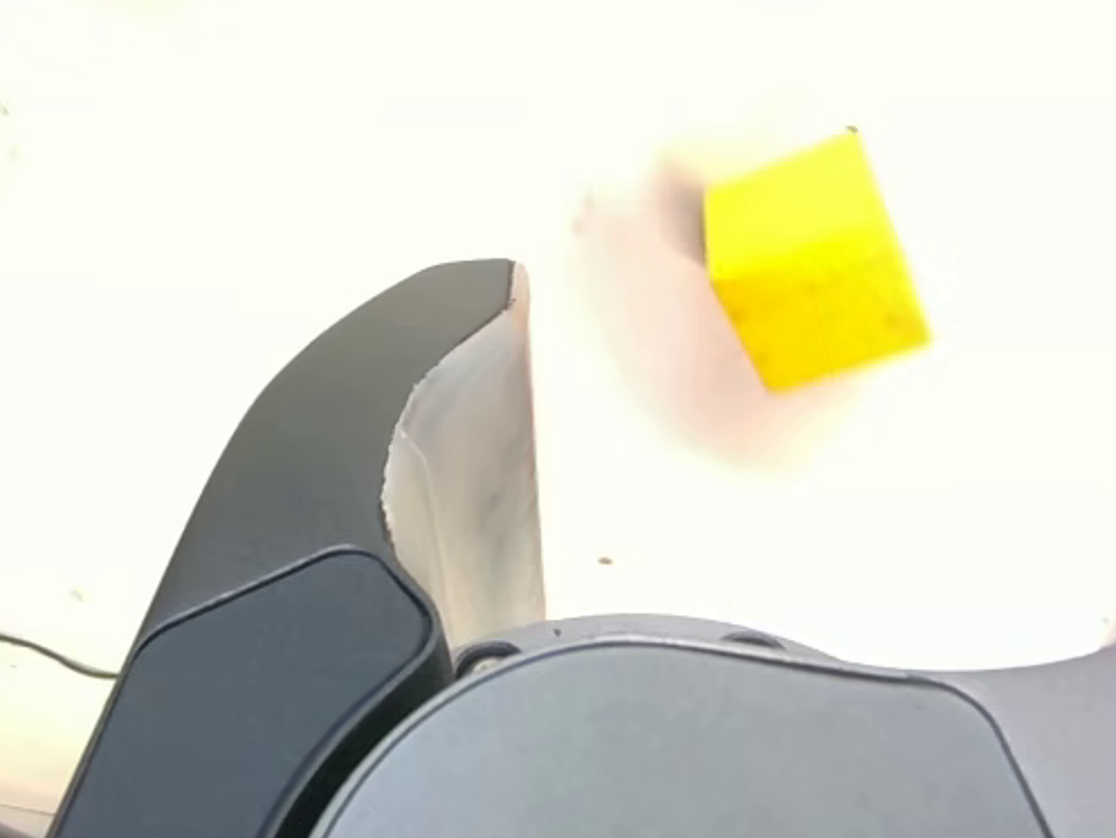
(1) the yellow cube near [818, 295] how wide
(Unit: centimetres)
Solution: Somewhere near 4.0 centimetres.
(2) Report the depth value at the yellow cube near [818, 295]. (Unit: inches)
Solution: Around 7.9 inches.
